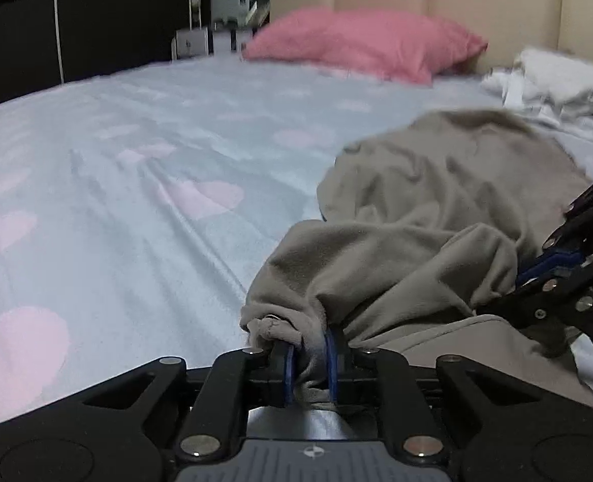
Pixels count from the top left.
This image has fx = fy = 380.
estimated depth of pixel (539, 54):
611 millimeters.
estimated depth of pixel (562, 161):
275 millimeters.
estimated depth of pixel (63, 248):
222 millimeters.
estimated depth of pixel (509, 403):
71 millimeters.
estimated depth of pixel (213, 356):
153 millimeters.
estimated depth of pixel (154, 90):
783 millimeters.
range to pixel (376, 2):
1192 millimeters.
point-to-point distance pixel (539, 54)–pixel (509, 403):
837 millimeters.
